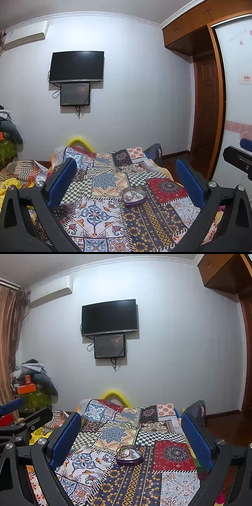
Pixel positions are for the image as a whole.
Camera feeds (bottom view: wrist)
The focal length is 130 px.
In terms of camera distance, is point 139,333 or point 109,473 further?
point 139,333

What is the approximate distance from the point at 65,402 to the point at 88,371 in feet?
2.081

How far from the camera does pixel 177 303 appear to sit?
1.447 metres

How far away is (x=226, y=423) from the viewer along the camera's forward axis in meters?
1.458

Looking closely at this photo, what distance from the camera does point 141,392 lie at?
67.33 inches

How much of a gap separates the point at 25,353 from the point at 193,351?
8.860ft

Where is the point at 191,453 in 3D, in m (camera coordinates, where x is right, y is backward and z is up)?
(0.269, -0.431, -0.306)

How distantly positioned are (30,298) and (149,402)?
263.2 centimetres

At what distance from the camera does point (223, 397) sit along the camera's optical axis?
160.4 cm

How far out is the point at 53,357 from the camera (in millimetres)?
1749

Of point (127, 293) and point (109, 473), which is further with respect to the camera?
point (127, 293)

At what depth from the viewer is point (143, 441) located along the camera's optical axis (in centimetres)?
55.6

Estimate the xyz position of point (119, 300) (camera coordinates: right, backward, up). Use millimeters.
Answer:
(-86, -1459, 1017)

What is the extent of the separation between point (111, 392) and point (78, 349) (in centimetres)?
74.2

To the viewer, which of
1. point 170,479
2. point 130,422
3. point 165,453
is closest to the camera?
point 170,479

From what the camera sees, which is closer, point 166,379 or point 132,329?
point 132,329

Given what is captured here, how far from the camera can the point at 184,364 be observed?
62.48 inches

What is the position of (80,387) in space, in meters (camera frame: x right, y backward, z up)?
(-0.648, -1.787, -0.103)

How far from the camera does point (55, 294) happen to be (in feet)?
4.927

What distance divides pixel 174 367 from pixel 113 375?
798mm

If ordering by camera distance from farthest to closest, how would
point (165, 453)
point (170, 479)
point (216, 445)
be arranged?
point (165, 453)
point (170, 479)
point (216, 445)

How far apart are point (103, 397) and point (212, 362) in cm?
157.8

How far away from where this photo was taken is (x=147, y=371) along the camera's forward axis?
65.13 inches
